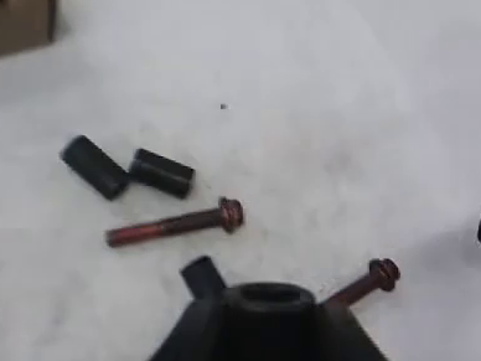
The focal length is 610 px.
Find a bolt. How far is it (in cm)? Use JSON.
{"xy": [228, 217], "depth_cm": 33.5}
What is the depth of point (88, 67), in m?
0.363
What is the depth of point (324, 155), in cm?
38.6
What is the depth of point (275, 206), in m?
0.361
